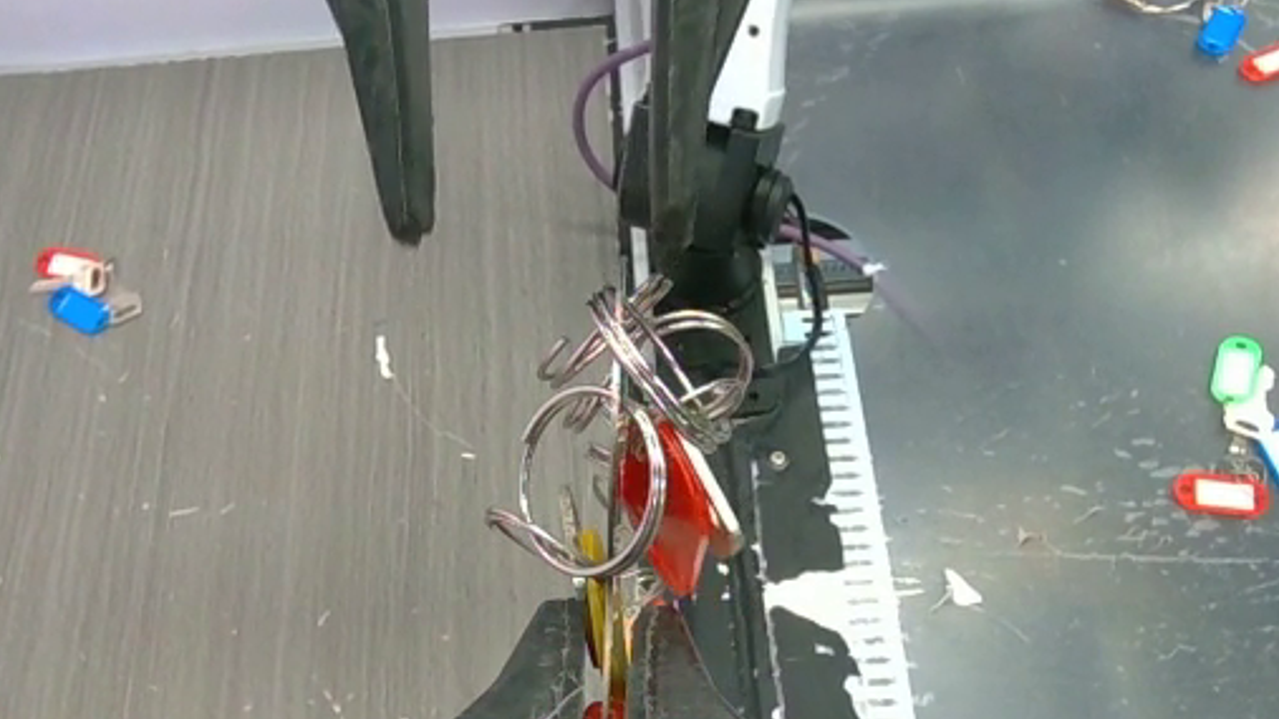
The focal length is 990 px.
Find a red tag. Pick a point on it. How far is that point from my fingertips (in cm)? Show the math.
Where the fingertips would meet: pixel (598, 622), depth ≈ 14.9 cm
Red tag: pixel (1209, 493), depth ≈ 54.2 cm
Ahead = object depth - fingertip depth = 54.2 - 14.9 = 39.3 cm
Right of the fingertips ≈ 33.2 cm
Down from the fingertips ≈ -2.6 cm
Distance = √(ahead² + right² + down²) = √(39.3² + 33.2² + (-2.6)²) = 51.5 cm
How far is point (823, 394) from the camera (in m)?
0.586
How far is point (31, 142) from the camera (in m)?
0.713
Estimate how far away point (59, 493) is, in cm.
59.0
